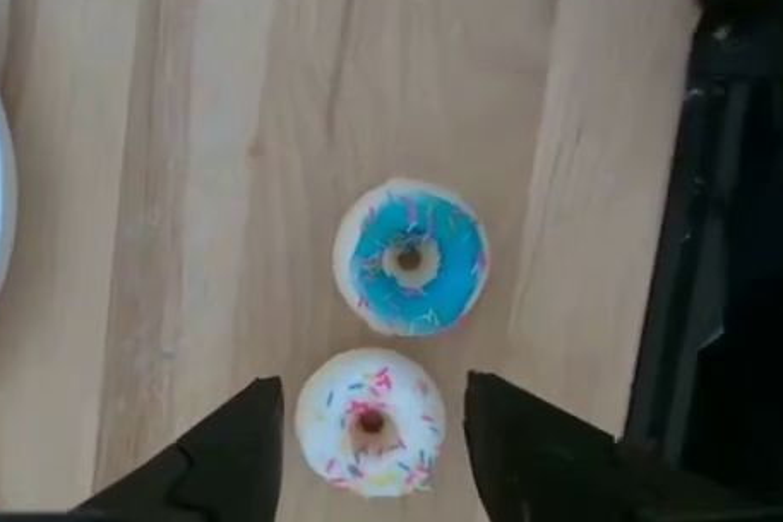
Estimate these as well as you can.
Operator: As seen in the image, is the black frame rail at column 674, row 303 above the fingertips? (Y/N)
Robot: Y
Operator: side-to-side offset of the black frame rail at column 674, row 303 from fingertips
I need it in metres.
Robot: right 0.116 metres
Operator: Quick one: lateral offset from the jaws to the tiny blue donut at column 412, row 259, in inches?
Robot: right 0.8 inches
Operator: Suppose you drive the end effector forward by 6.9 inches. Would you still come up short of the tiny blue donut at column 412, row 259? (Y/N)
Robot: N
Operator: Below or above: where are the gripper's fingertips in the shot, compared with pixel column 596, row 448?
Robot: above
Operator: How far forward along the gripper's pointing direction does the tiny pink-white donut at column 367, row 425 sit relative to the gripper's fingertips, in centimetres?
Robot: 6.7 centimetres
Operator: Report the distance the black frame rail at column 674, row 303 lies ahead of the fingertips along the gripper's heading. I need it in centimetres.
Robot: 8.6 centimetres
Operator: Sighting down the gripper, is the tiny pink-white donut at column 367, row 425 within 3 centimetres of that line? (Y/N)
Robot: N
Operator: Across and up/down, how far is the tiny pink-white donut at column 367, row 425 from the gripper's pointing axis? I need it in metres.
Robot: right 0.007 metres / down 0.053 metres
